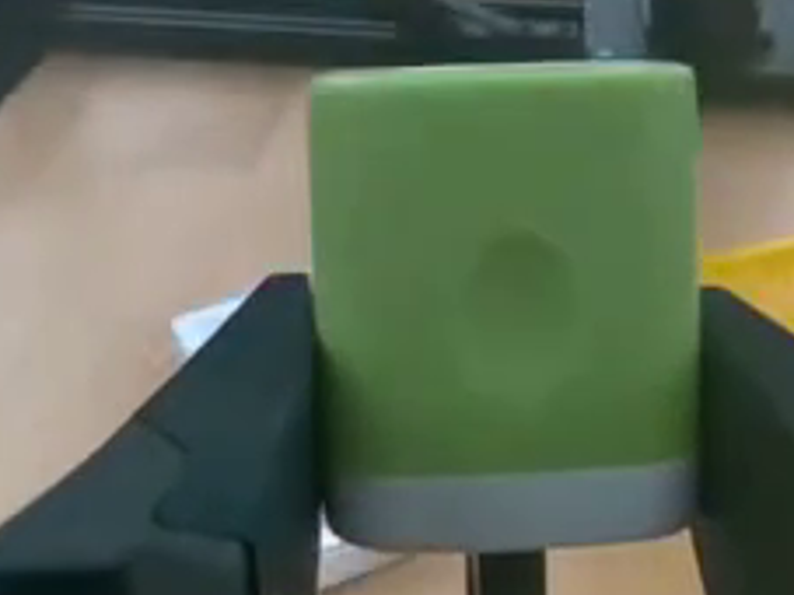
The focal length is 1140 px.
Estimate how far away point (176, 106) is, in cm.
55.6
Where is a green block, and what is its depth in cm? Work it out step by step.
Pixel: (505, 169)
Edges: (505, 68), (505, 547)
Apparent size = 547 - 68 = 479 px
Physical size ≈ 3.4 cm
Depth = focal length × physical size / apparent size = 1140 × 3.4 / 479 = 8.1 cm
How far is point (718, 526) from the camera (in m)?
0.089
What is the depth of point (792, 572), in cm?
7.7
